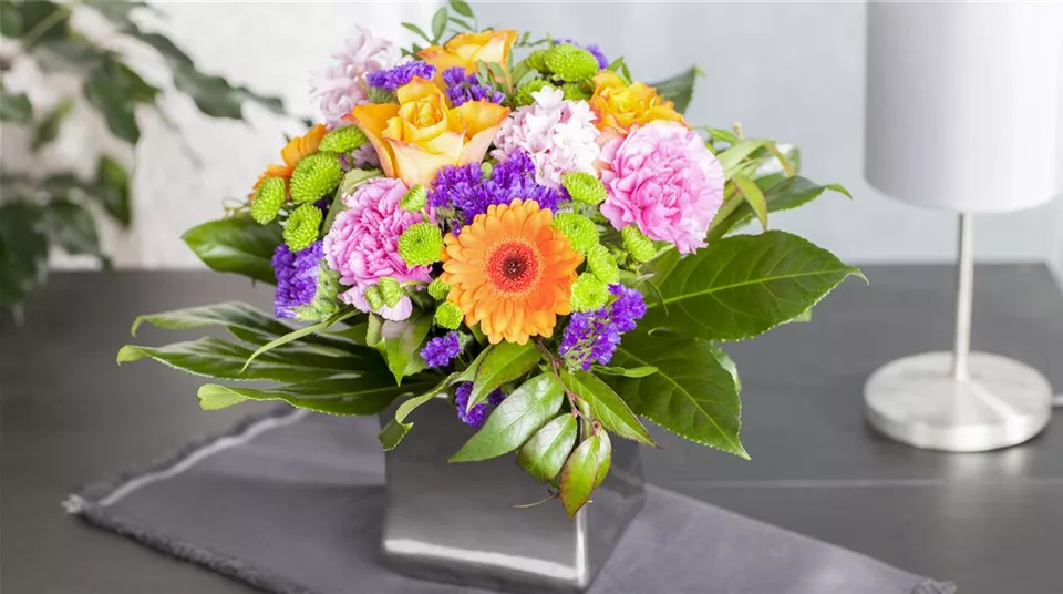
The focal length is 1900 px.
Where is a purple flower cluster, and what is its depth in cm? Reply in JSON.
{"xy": [489, 188], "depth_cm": 106.3}
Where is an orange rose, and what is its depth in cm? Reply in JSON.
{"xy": [427, 131], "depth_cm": 107.3}
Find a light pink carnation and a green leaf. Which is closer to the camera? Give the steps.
Light pink carnation: pixel (372, 244), depth ≈ 107.2 cm
Green leaf: pixel (237, 355), depth ≈ 118.7 cm
Comparison: 107.2 < 118.7
Closer: light pink carnation
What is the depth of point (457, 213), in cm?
107.8
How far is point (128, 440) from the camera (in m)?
1.449
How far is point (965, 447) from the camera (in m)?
1.374
